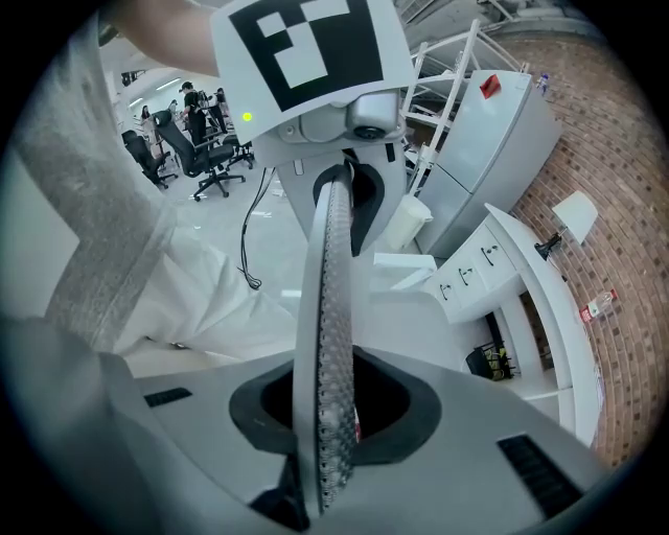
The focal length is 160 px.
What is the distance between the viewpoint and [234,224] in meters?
1.21

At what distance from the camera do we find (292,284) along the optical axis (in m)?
0.97

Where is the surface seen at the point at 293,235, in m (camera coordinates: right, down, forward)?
(-0.361, -0.274, 1.213)

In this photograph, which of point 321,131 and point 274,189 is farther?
point 274,189

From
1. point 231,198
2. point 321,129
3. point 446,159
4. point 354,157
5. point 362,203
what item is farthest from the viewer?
point 231,198

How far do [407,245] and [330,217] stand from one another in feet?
4.46

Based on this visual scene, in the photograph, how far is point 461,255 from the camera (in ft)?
2.55

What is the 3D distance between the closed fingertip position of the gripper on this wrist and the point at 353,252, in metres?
0.10

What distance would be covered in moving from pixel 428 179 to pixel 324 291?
156.0 cm

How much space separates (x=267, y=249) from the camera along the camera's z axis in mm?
1103

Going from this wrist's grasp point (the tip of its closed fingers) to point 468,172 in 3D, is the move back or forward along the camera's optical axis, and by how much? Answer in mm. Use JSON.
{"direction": "forward", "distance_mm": 642}

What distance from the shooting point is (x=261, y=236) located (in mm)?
1166

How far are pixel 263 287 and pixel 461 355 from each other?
55.99 inches

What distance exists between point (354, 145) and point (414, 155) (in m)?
1.81

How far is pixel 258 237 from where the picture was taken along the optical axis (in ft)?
3.79

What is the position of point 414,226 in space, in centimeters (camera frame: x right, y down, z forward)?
(57.6, -33.2, 110.3)

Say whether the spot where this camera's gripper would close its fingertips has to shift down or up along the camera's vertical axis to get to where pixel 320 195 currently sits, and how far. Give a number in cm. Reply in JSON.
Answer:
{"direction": "up", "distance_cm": 10.6}

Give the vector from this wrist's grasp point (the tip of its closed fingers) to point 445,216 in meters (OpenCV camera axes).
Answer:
(0.804, -0.448, 0.899)

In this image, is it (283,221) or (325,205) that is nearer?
(325,205)

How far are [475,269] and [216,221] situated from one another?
1972 millimetres

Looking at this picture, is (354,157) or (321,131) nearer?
(321,131)

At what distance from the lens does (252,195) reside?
4.828 ft

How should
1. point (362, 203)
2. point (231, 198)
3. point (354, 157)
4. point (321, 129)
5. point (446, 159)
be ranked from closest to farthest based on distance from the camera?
1. point (321, 129)
2. point (354, 157)
3. point (362, 203)
4. point (446, 159)
5. point (231, 198)

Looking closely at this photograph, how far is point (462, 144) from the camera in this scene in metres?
0.74

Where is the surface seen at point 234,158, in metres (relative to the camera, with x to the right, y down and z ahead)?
(-1.575, -1.698, 1.838)

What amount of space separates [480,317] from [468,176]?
103.3 centimetres

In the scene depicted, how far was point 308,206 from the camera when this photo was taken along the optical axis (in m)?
0.12
